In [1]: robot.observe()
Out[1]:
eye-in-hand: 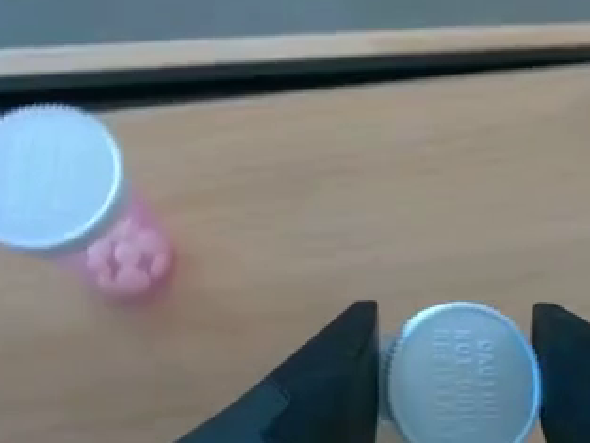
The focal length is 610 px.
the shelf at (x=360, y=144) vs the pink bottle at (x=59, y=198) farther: The shelf
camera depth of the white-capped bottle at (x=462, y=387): 0.092 metres
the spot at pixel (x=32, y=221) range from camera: 0.110 metres
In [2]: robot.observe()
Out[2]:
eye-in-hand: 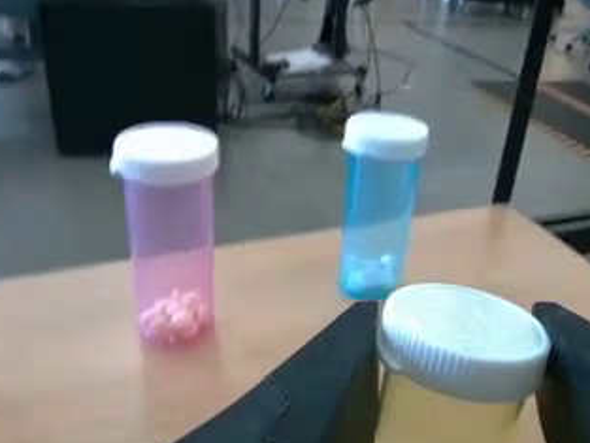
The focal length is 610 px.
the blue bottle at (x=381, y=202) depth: 0.198 metres
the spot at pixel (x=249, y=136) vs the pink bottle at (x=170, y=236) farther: The spot at pixel (x=249, y=136)
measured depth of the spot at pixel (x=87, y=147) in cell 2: 2.312 metres
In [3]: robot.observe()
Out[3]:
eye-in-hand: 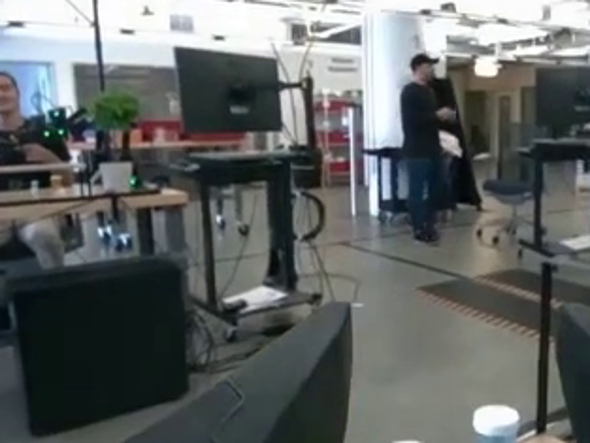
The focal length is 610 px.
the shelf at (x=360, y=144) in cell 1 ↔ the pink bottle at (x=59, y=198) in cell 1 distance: 0.092 metres
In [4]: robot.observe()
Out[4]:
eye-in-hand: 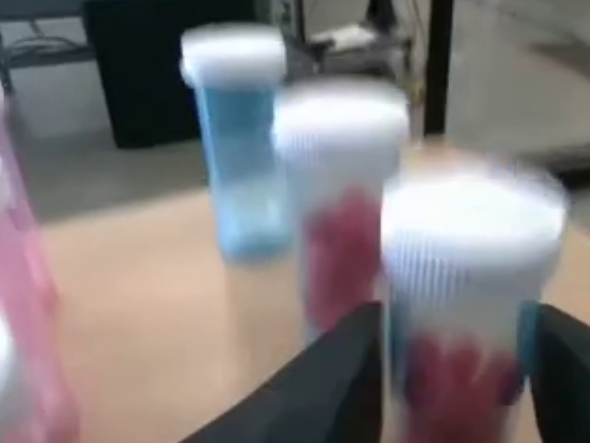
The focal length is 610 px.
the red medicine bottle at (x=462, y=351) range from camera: 0.086 metres
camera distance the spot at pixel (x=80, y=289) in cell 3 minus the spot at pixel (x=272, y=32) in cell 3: -2.270 metres
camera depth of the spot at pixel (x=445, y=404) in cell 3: 2.108 metres
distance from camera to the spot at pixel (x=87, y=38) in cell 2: 2.147 metres
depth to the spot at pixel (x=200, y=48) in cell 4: 0.170 metres
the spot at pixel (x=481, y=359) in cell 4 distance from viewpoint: 0.087 metres
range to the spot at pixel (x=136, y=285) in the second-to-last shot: 2.384 metres
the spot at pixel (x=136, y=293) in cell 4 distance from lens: 0.181 metres
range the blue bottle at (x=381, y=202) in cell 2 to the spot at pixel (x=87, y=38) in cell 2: 2.153 metres
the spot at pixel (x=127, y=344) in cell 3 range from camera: 2.385 metres
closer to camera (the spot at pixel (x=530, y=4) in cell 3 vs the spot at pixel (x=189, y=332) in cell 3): The spot at pixel (x=189, y=332) in cell 3
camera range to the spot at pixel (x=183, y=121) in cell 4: 2.483 metres
